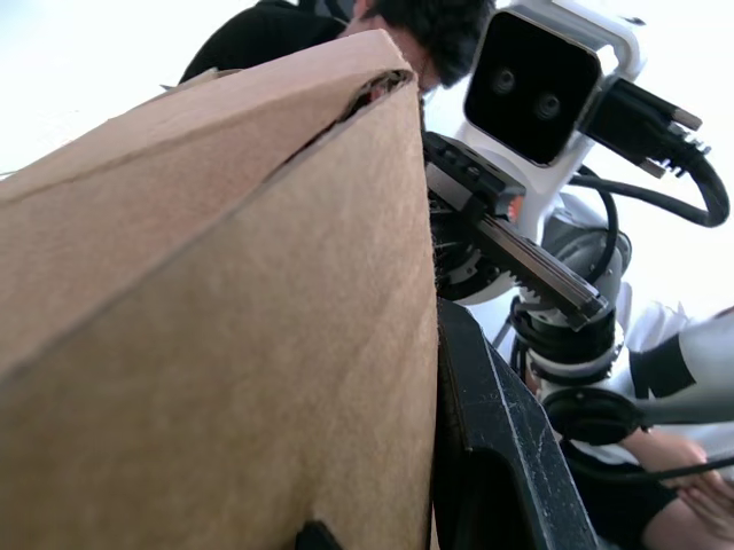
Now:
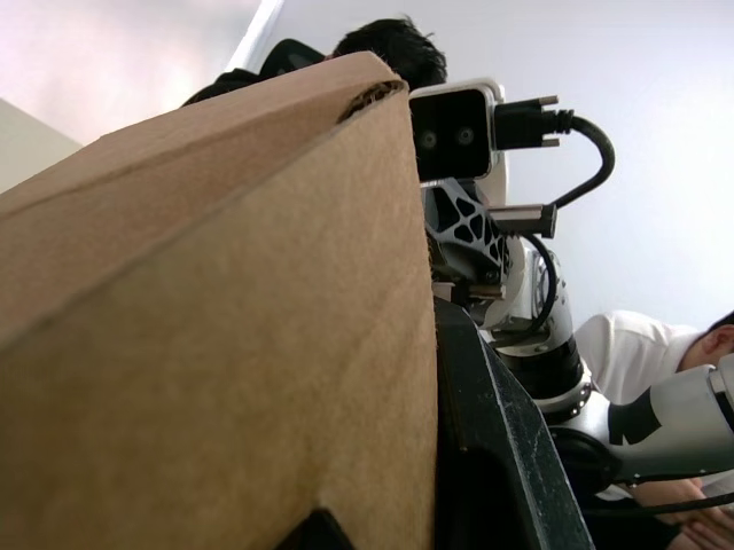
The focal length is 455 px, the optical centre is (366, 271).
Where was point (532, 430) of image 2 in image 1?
on the gripper
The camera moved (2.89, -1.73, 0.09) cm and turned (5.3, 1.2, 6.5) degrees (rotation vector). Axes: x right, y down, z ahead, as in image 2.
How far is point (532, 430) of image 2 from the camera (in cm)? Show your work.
In image 1: it moves with the camera, so can't triangulate
Depth ~ 6.4 cm
